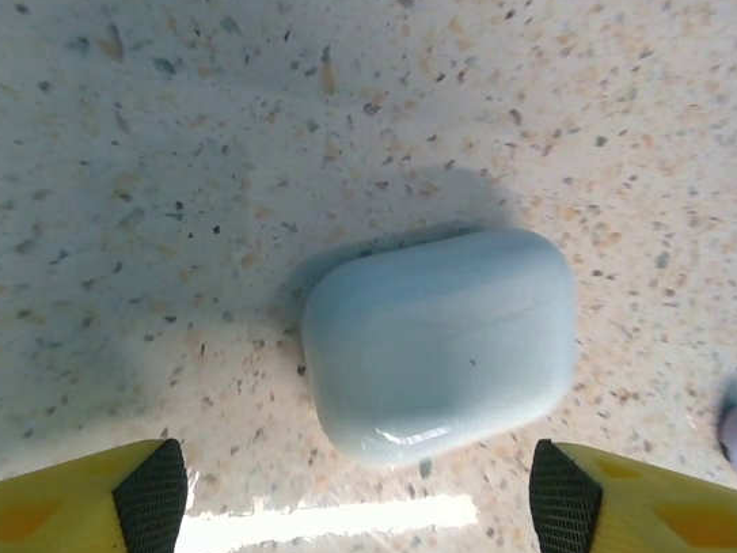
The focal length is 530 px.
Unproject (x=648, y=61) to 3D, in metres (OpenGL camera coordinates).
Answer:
(0.071, 0.054, -0.135)

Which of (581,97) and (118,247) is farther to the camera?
(581,97)

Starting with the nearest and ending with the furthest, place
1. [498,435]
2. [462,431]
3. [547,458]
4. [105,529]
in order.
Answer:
[105,529], [547,458], [462,431], [498,435]

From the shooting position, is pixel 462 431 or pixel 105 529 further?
pixel 462 431

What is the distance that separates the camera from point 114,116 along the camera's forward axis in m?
0.095

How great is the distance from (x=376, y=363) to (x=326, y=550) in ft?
0.182

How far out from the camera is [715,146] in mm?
147

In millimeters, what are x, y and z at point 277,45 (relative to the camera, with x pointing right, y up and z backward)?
(-18, 46, -104)

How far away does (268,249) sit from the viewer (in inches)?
4.29

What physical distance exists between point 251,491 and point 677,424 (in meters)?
0.125

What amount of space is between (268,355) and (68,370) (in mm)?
39

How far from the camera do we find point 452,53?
0.116m

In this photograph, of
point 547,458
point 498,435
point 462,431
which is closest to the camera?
point 547,458

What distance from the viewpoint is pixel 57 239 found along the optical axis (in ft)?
0.313

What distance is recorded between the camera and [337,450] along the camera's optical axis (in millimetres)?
109

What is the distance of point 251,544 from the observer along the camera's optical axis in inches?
4.62

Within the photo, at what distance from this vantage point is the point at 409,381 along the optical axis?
0.103m

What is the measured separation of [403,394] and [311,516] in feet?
0.139

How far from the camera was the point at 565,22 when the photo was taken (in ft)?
0.409

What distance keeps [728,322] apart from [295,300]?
13.1cm

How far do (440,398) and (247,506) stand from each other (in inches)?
1.96

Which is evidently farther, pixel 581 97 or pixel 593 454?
pixel 581 97

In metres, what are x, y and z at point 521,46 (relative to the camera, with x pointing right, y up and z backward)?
(0.035, 0.053, -0.122)
